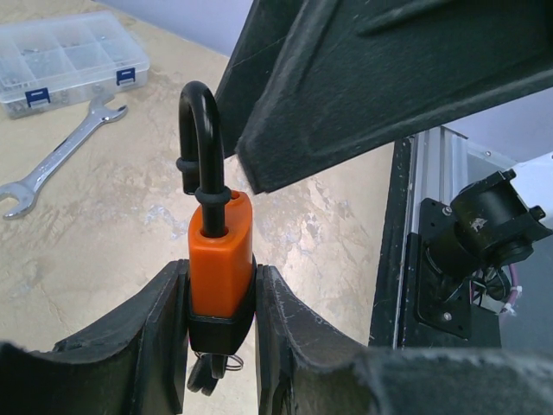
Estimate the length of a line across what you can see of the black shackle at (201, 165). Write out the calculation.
True size: about 4.3 cm
Opposite edges: (189, 83), (212, 237)
Apparent size = sqrt((212 - 189)^2 + (237 - 83)^2) = 156 px
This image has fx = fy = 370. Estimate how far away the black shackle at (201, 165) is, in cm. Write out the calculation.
Depth = focal length * true size / apparent size = 370 * 4.3 / 156 = 10.2 cm
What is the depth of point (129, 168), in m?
0.47
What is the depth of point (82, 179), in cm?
44.6
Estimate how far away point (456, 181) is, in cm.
60.3
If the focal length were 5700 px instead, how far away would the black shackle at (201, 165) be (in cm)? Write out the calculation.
Depth = focal length * true size / apparent size = 5700 * 4.3 / 156 = 157.1 cm
